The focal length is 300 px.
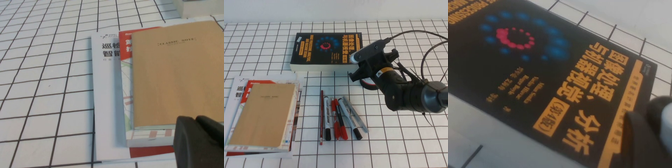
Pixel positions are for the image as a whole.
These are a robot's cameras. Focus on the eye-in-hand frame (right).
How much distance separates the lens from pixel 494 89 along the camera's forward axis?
23.1 cm

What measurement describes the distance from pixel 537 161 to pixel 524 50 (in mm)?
112

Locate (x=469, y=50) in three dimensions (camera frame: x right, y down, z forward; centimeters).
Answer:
(-7.9, -2.9, 25.8)

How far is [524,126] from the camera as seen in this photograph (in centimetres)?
21.2

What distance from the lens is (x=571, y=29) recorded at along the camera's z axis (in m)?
0.338

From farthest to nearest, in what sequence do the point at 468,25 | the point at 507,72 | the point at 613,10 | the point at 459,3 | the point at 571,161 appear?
the point at 613,10
the point at 459,3
the point at 468,25
the point at 507,72
the point at 571,161

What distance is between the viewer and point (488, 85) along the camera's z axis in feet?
0.762

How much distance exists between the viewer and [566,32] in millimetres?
331

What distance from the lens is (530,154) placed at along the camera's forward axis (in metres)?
0.214

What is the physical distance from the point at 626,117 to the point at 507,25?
22.1 centimetres

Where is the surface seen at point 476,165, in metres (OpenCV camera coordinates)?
(-0.060, 0.059, 0.216)

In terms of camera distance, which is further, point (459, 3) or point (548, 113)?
point (459, 3)

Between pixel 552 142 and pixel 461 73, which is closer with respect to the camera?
pixel 552 142

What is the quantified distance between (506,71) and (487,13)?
93mm

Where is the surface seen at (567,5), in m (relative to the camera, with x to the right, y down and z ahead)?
(0.011, -0.121, 0.461)

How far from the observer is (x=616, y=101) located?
0.872 ft

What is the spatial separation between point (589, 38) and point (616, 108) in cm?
10.6

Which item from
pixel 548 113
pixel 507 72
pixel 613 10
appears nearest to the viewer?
pixel 548 113

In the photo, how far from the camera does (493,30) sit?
29.1cm

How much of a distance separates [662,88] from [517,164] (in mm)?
217

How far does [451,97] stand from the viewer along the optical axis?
215 mm

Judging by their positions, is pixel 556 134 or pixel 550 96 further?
pixel 550 96

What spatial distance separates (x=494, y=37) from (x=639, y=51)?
0.222 meters
